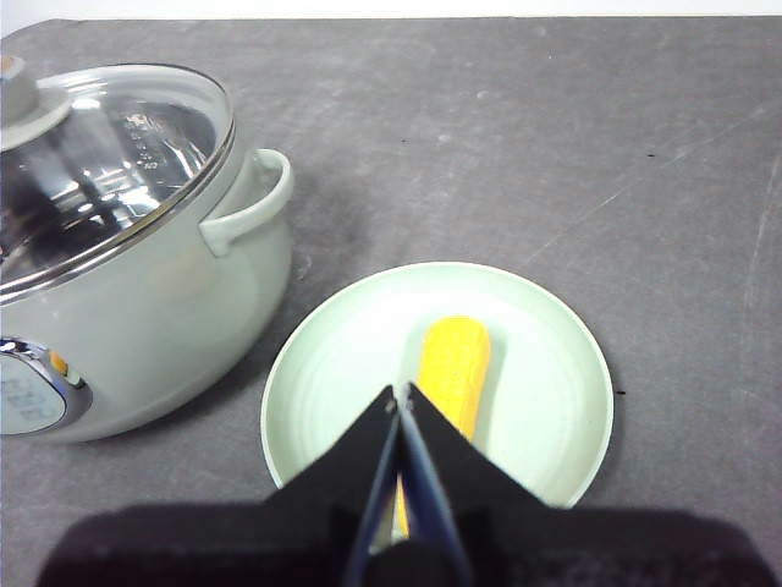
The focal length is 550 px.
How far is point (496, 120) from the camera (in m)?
0.549
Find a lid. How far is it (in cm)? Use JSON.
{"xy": [99, 160], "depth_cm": 41.9}
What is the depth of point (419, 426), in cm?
10.6
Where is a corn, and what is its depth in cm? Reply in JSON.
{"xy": [455, 368], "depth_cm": 30.6}
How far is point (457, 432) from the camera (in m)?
0.104
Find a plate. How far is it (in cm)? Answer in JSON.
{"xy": [331, 368], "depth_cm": 36.2}
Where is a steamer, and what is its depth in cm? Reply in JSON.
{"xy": [160, 307], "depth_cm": 29.3}
